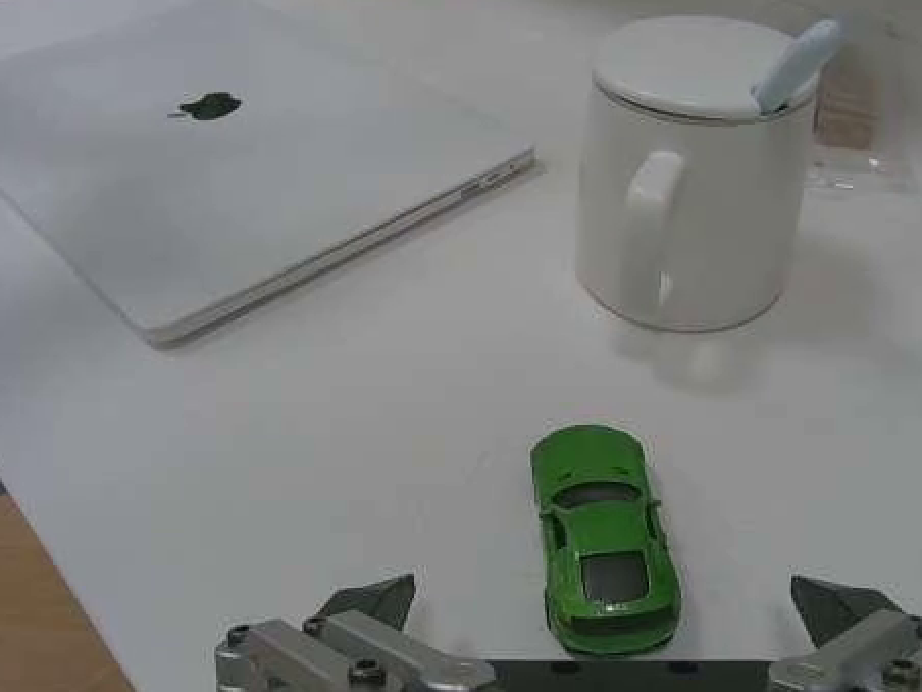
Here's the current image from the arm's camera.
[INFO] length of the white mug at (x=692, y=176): 12.3 centimetres
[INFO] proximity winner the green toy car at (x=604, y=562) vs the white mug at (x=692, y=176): The green toy car
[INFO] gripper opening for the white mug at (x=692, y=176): 8.5 centimetres
